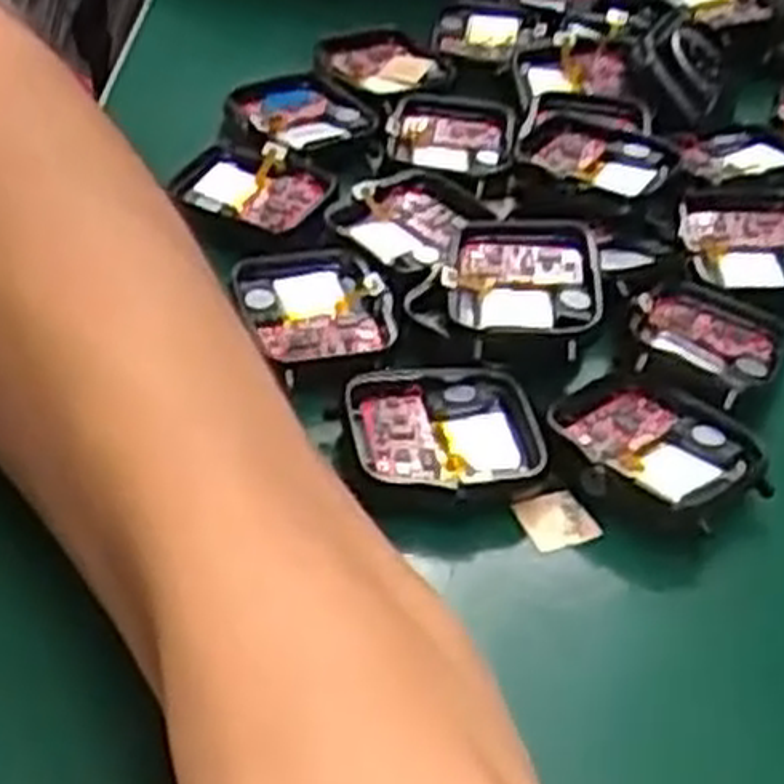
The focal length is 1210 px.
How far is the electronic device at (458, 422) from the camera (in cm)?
27.2
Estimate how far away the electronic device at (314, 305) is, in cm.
30.3
